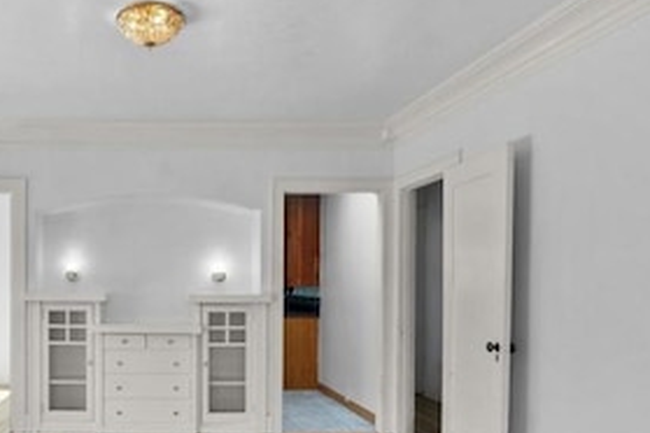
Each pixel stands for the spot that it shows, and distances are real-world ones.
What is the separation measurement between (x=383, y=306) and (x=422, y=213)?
7.78 feet

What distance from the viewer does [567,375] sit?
3.36m

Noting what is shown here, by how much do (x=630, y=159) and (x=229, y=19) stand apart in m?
1.91

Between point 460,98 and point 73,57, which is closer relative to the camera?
point 73,57

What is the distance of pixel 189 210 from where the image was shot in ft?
18.0

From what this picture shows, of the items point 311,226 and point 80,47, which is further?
point 311,226

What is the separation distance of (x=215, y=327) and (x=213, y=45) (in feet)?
8.01

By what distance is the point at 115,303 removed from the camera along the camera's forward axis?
5164 mm

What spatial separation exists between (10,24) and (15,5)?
0.21m

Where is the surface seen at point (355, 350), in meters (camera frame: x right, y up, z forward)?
(0.25, -1.33, 6.11)

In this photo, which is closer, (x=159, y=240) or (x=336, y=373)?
(x=159, y=240)

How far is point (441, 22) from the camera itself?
11.1 feet

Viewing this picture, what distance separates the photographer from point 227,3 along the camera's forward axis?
9.43ft

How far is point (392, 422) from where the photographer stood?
16.8 feet

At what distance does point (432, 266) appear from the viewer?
7.21 m

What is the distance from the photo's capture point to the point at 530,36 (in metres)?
3.57

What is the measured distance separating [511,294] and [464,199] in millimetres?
732

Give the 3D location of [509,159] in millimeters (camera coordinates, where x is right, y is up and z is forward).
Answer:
(931, 286, 3696)

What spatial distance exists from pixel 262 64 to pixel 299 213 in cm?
399

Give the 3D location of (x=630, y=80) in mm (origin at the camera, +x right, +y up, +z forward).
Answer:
(1262, 571, 3158)

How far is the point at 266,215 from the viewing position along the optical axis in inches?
202

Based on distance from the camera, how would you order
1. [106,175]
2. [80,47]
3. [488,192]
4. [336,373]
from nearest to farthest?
[80,47] → [488,192] → [106,175] → [336,373]

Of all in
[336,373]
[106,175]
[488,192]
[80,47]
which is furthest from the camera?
[336,373]
